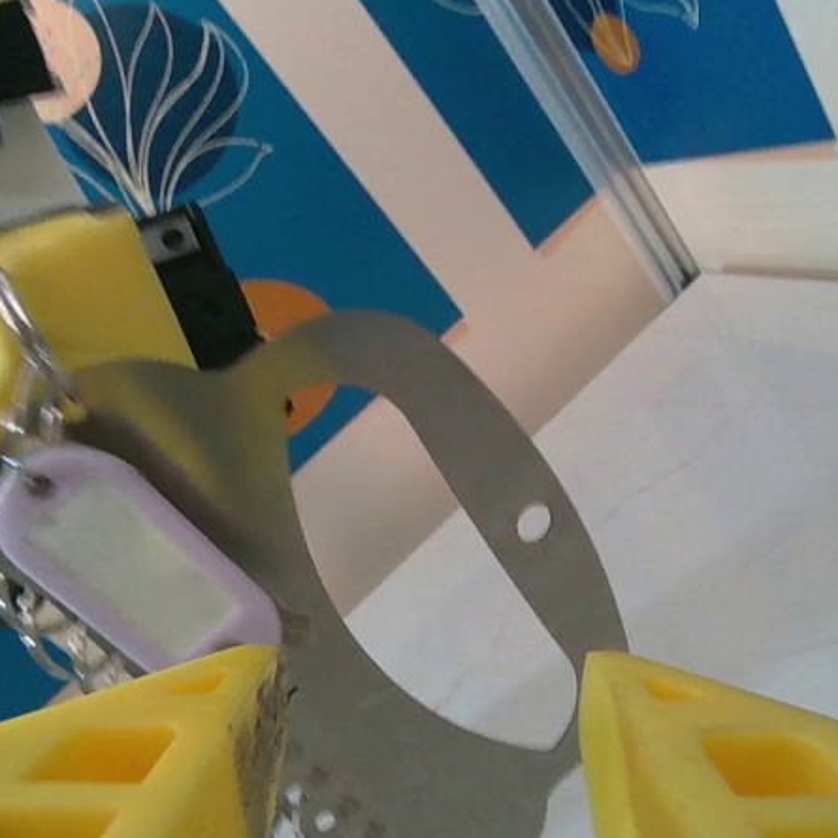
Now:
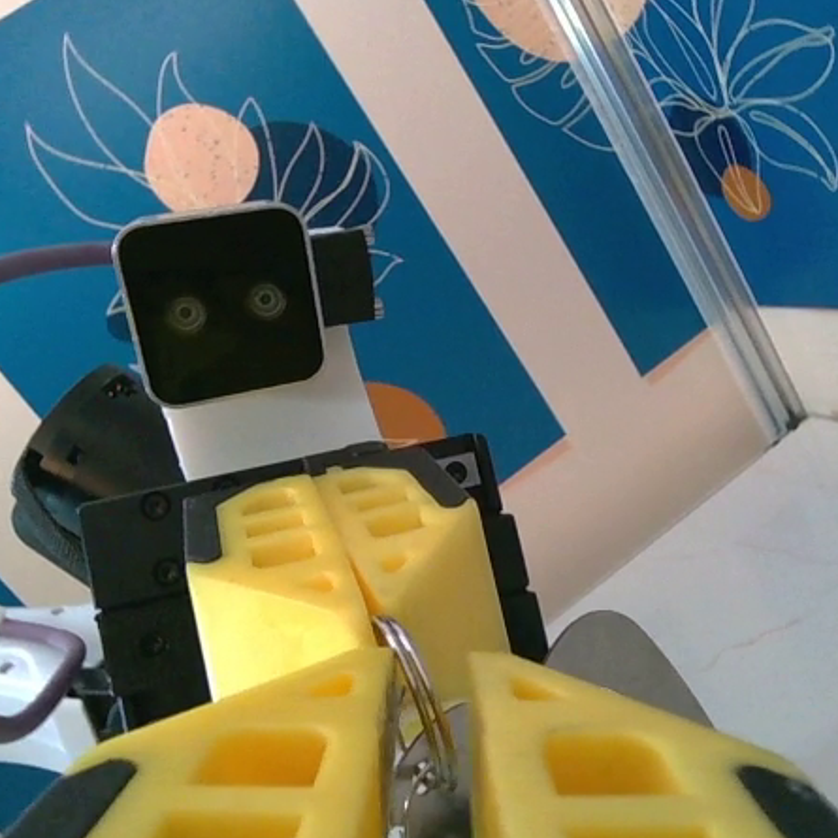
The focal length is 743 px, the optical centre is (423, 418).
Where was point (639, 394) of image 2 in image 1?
[533, 268]
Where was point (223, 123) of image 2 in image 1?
[52, 9]
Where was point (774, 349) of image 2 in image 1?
[662, 207]
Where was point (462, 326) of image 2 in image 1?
[345, 214]
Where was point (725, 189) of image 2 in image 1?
[596, 42]
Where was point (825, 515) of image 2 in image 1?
[715, 361]
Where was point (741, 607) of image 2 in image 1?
[639, 458]
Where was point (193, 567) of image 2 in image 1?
moved
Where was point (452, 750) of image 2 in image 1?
moved
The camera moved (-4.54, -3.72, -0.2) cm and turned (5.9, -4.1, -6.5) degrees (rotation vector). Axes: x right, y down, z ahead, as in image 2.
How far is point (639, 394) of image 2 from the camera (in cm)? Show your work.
Match in image 1: (533, 268)
Lens distortion: small
With the camera's turn undone = (533, 268) rotated by (-5.9, 4.1, 6.5) degrees = (598, 361)
Disparity in x = 598 - 639 = -41 px
Pixels from centre = 598 - 423 = 175 px
Depth = (focal length * move right - pixels from centre * move ahead) / disparity = (743 * (-4.54) - 175 * (-0.2)) / (-41) = (-3373.22 - (-35)) / (-41) = -3338.22 / (-41) = 81.4 cm
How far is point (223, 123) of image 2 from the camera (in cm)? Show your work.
Match in image 1: (52, 9)
Lens distortion: small
With the camera's turn undone = (52, 9) rotated by (-5.9, 4.1, 6.5) degrees = (173, 81)
Disparity in x = 173 - 223 = -50 px
Pixels from centre = 173 - 423 = -250 px
Depth = (focal length * move right - pixels from centre * move ahead) / disparity = (743 * (-4.54) - (-250) * (-0.2)) / (-50) = (-3373.22 - 50) / (-50) = -3423.22 / (-50) = 68.5 cm
